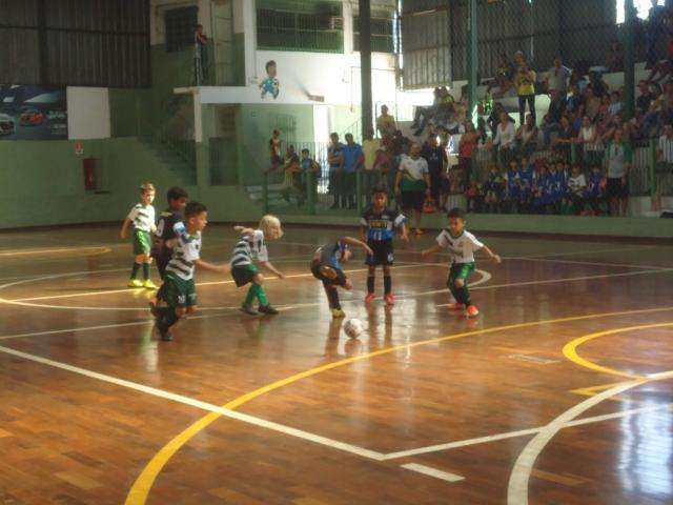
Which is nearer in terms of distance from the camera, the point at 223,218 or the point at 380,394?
the point at 380,394

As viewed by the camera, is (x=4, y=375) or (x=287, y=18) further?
(x=287, y=18)

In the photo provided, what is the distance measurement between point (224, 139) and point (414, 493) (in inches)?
1263

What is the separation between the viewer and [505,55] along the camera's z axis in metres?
35.7

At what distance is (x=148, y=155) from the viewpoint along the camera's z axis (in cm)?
3991

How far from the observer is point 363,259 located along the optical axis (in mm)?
22875

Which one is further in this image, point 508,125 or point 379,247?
point 508,125

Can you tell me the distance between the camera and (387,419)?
9.08m

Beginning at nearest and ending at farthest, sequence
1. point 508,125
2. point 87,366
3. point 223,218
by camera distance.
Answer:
1. point 87,366
2. point 508,125
3. point 223,218

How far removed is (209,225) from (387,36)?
10.7 m

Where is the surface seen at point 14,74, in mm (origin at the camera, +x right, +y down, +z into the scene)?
(-10343, -5720, 37656)

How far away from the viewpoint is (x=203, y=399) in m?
10.1

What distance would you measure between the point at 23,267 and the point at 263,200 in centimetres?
1386

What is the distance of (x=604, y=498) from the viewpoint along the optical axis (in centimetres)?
685

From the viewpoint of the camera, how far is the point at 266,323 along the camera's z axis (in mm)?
14602

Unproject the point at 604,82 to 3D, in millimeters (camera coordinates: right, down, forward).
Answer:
(6639, -4213, 29109)

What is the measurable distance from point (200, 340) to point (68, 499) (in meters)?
6.27

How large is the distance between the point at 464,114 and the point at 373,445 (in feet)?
82.9

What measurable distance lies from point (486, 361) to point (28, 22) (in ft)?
98.6

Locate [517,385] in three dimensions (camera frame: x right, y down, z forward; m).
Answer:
(1.59, 1.16, 10.27)

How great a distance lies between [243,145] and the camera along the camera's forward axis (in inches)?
1481

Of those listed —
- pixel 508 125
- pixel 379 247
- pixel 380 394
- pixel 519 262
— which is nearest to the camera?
pixel 380 394

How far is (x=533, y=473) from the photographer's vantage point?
7.40 m
